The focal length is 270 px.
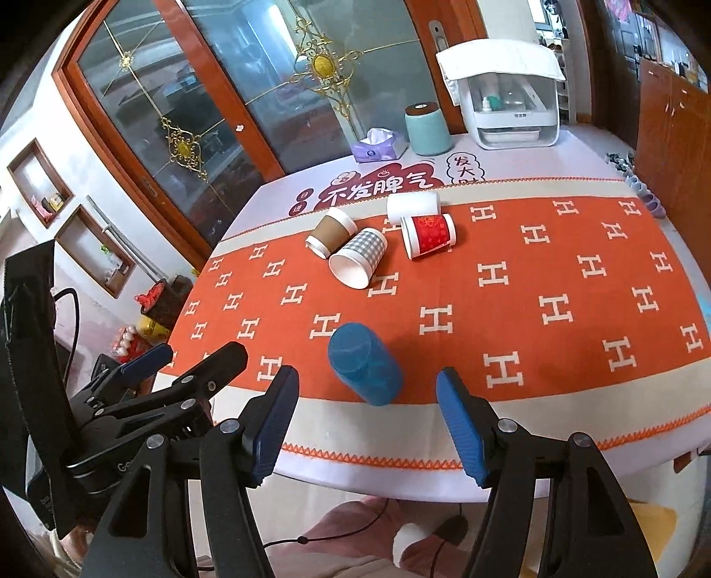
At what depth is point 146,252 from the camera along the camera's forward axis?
136.9 centimetres

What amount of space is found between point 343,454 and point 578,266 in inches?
17.49

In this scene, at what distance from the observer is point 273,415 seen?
0.084 m

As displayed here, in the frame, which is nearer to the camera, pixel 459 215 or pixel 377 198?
pixel 459 215

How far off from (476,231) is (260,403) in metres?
0.456

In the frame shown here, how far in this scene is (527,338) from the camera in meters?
0.311

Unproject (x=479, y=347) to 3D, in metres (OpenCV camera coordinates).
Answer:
(0.148, 0.055, 0.330)

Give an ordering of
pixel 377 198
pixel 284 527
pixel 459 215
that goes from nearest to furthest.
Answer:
pixel 459 215
pixel 377 198
pixel 284 527

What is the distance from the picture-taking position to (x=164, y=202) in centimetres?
107.4

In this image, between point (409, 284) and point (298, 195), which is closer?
point (409, 284)

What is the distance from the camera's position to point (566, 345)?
0.282 meters

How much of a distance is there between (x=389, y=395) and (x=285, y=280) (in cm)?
33.8

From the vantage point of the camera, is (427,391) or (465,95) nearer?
(427,391)

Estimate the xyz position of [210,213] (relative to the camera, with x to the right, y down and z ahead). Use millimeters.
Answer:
(-842, -497, 1244)

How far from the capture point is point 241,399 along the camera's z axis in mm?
411

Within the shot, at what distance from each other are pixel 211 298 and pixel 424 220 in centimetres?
54.6

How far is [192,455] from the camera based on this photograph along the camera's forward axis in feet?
0.205

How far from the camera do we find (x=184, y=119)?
0.741m

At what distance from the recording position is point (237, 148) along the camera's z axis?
92.5cm

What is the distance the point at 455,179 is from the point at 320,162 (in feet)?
1.885

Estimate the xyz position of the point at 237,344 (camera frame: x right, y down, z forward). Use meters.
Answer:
(-0.077, 0.024, 0.149)

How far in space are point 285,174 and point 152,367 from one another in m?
0.974

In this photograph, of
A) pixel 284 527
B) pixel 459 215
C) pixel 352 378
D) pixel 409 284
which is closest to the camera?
pixel 352 378
